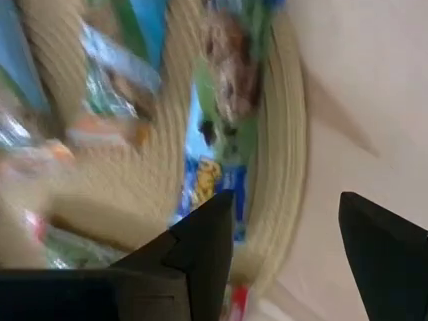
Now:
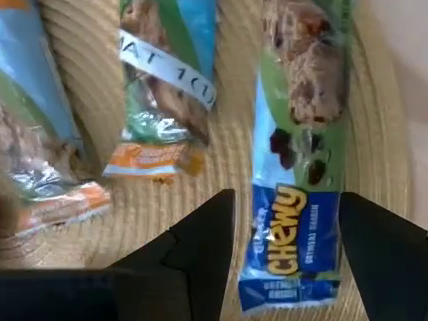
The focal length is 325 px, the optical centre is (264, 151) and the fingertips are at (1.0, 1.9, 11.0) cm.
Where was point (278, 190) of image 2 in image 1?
[201, 160]
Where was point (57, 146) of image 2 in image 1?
[27, 112]
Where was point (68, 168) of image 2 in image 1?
[36, 128]
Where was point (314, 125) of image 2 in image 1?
[231, 116]
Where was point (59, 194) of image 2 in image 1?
[27, 146]
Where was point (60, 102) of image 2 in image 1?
[30, 72]
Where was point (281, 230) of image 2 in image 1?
[201, 190]
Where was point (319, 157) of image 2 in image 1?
[233, 140]
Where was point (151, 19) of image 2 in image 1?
[110, 17]
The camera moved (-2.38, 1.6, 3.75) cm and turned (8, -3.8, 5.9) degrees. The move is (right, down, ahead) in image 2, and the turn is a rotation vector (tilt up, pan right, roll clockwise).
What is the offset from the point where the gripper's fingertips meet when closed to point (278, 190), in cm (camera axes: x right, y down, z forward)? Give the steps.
In image 1: (201, 160)
Lens distortion: small
Without the rotation = (201, 160) rotated by (-8, 3.8, -5.9) degrees = (226, 211)
Parallax in x = 226 − 278 = -52 px
Pixels from centre = 226 − 264 = -38 px
Depth = (focal length × move right − pixels from centre × move ahead) ÷ parallax = (325 × (-2.38) − (-38) × 3.75) ÷ (-52) = (-773.5 − (-142.5)) ÷ (-52) = -631 ÷ (-52) = 12.1 cm
Right of the camera = (x − centre x) × depth ÷ focal length = (278 − 264) × 12.1 ÷ 325 = 0.5 cm
Down from the camera = (y − centre y) × depth ÷ focal length = (190 − 151) × 12.1 ÷ 325 = 1.5 cm
From the fingertips = (right, down, depth) − fingertips = (0.5, 1.5, 12.1) − (1.0, 1.9, 11.0) = (-0.5, -0.4, 1.1) cm
Between the fingers? maybe
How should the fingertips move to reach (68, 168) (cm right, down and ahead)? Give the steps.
In image 1: (36, 128)
Lens distortion: small
Without the rotation = (36, 128) rotated by (-8, 3.8, -5.9) degrees = (67, 195)
Parallax in y = 195 − 168 = 27 px
Pixels from centre = 195 − 151 = 44 px
Depth = (focal length × move down − pixels from centre × move ahead) ÷ parallax = (325 × 1.6 − 44 × 3.75) ÷ 27 = (520 − 165) ÷ 27 = 355 ÷ 27 = 13.1 cm
Right of the camera = (x − centre x) × depth ÷ focal length = (68 − 264) × 13.1 ÷ 325 = -7.9 cm
Down from the camera = (y − centre y) × depth ÷ focal length = (168 − 151) × 13.1 ÷ 325 = 0.7 cm
From the fingertips = (right, down, depth) − fingertips = (-7.9, 0.7, 13.1) − (1.0, 1.9, 11.0) = (-8.9, -1.2, 2.1) cm
Between the fingers? no
